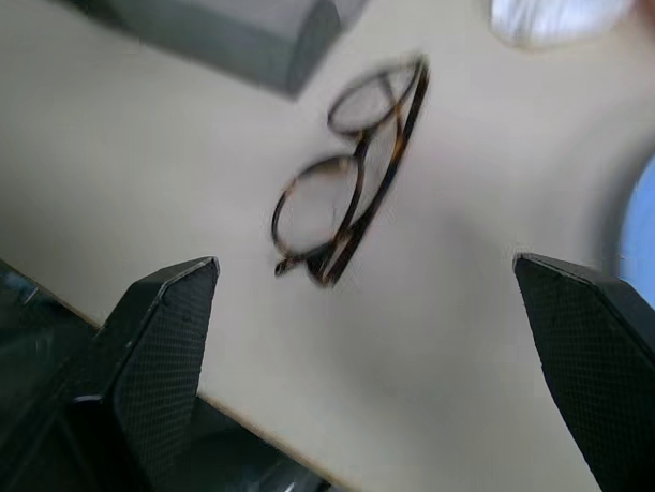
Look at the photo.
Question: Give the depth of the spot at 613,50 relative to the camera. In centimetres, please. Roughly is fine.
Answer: Approximately 23 cm

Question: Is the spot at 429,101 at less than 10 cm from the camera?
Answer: No

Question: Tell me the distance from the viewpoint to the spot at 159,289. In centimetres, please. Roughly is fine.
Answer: Approximately 7 cm

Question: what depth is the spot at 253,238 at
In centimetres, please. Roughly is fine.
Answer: Approximately 20 cm

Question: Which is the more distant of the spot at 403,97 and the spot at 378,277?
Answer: The spot at 403,97

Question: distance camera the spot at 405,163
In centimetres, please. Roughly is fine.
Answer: Approximately 21 cm

